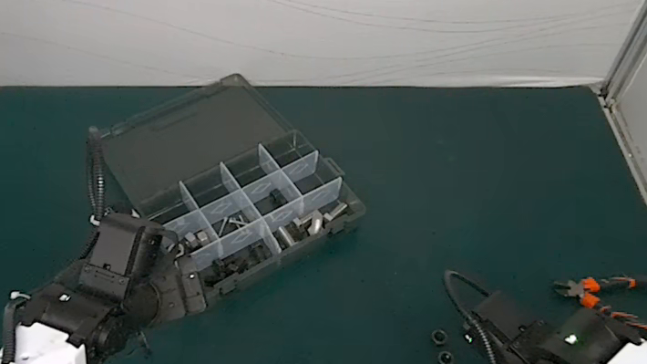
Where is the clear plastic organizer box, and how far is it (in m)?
(231, 182), 1.055 m
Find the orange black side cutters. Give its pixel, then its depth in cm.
(586, 290), 96.8 cm
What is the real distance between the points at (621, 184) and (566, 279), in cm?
25.8
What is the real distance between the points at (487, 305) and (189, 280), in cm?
33.2
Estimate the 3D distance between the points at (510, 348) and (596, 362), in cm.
9.4
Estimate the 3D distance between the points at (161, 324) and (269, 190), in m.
0.364
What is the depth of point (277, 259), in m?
0.987
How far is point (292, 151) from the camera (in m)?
1.146
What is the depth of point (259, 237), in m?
1.028
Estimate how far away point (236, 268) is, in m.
0.979
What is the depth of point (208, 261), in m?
0.989
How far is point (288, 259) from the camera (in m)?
0.996
